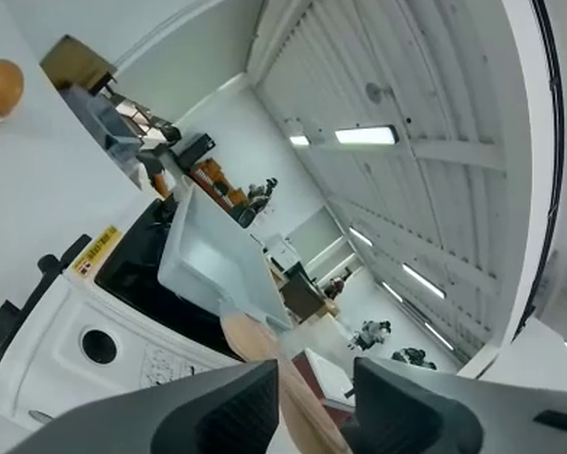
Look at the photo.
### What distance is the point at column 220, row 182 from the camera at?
551.2 cm

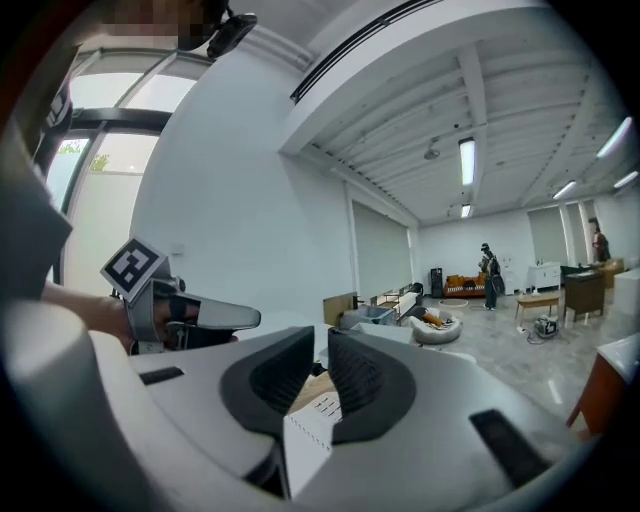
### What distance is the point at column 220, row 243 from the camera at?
102.6 cm

